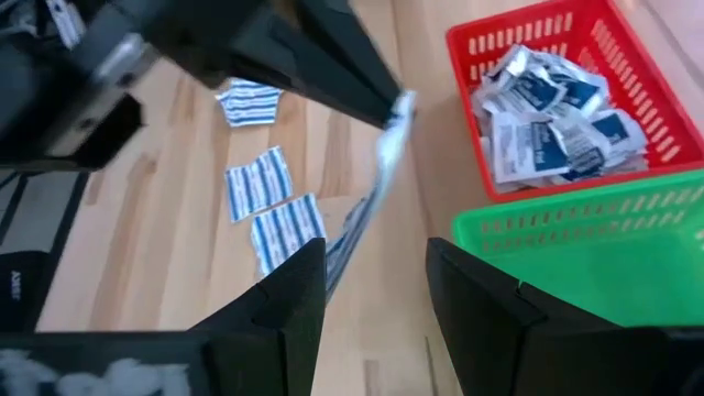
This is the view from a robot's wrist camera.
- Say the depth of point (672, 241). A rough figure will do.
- 22cm.
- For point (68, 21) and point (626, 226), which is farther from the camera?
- Point (68, 21).
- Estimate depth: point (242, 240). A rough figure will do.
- 31cm.
